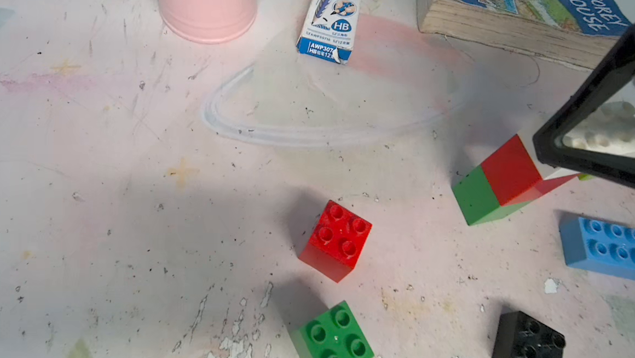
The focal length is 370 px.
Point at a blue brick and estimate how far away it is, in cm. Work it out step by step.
Position in the image: (609, 249)
Opposite edges: (610, 274), (620, 226)
Size in pixels = √((620 − 610)² + (274 − 226)²) = 49 px
True size ≈ 3.5 cm
Distance from the camera = focal length × true size ÷ size in pixels = 370 × 3.5 ÷ 49 = 26.4 cm
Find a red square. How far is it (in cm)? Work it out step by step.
Position in the image: (332, 251)
Opposite edges: (314, 230), (359, 254)
Size in pixels = √((359 − 314)² + (254 − 230)²) = 51 px
True size ≈ 3.1 cm
Distance from the camera = focal length × true size ÷ size in pixels = 370 × 3.1 ÷ 51 = 22.5 cm
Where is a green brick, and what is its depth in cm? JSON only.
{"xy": [332, 345], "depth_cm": 20.6}
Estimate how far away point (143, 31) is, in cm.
34.2
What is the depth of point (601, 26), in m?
0.354
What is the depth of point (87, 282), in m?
0.245
